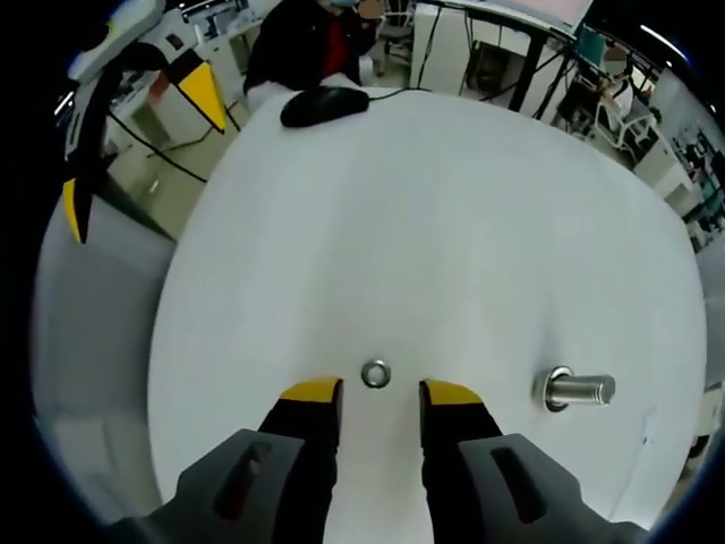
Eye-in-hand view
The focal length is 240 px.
Relative to the black mouse, does the washer seen at x=375, y=372 belong to the foreground or the background of the shot?
the foreground
To crop the black mouse out of the photo while keeping the washer seen at x=375, y=372, which edge should you trim from: bottom or top?
top
